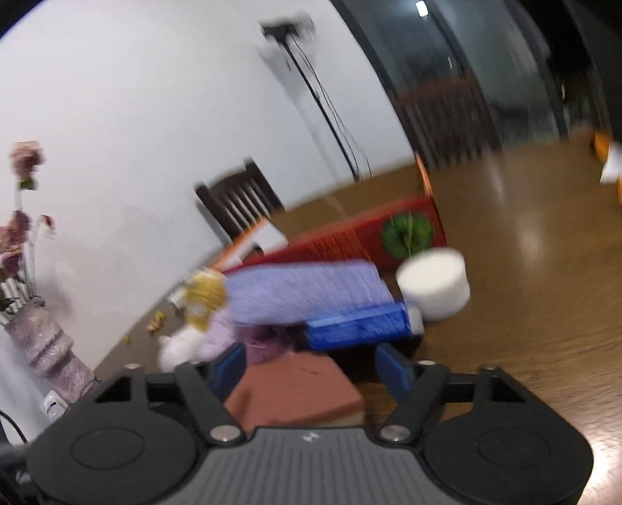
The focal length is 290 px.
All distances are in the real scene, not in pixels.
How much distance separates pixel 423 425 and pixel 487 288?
20.8cm

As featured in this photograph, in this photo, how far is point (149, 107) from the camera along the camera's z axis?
0.80 meters

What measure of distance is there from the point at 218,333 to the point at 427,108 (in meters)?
1.19

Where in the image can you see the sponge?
(296, 392)

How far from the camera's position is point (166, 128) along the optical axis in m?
0.87

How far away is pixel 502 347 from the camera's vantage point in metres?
0.17

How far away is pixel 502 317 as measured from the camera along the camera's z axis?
188 mm

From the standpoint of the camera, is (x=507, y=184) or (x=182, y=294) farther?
(x=182, y=294)

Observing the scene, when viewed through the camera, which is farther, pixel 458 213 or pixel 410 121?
pixel 410 121

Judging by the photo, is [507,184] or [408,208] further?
[507,184]

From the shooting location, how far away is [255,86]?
4.584 feet

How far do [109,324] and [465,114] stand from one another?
146.1 cm

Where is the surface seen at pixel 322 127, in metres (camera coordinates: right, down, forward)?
(0.062, -1.044, 1.776)

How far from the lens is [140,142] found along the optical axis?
77.3 cm

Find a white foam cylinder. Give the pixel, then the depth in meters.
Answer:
[435,284], 0.217 meters

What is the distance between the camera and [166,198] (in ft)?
2.80

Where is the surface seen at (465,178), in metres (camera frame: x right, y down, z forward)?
(0.286, -0.192, 0.464)

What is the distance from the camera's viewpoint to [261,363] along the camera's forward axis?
213 millimetres

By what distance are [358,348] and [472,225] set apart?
21.8cm
